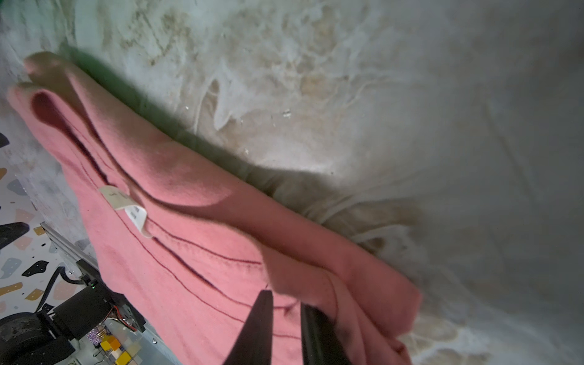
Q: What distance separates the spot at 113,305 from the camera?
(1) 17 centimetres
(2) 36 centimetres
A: 2
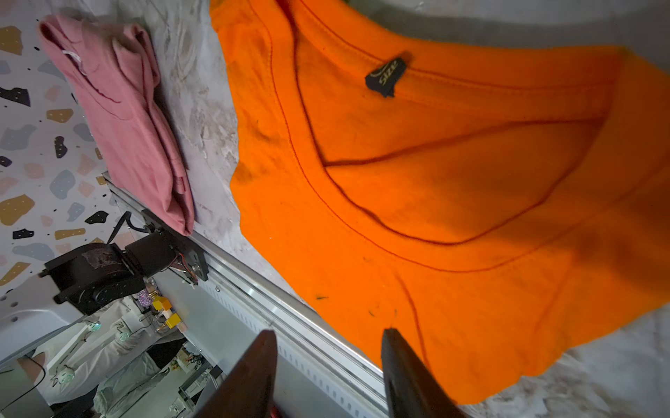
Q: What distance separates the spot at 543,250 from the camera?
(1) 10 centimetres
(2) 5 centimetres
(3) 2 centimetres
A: 1
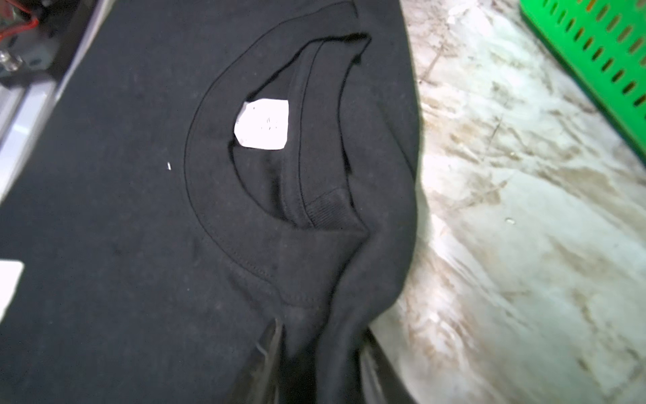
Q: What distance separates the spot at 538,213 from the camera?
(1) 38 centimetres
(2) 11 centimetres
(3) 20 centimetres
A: 2
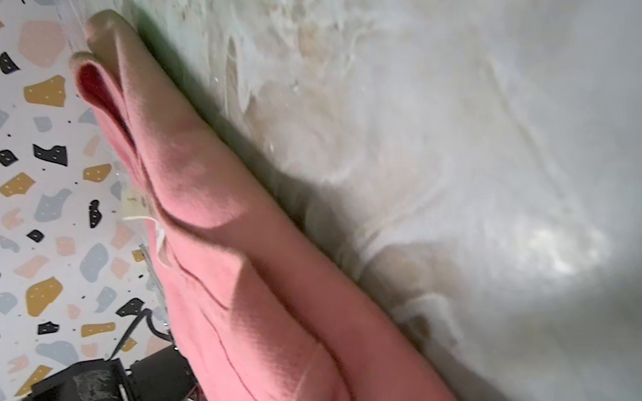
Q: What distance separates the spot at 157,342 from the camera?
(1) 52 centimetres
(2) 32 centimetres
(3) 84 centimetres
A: 3
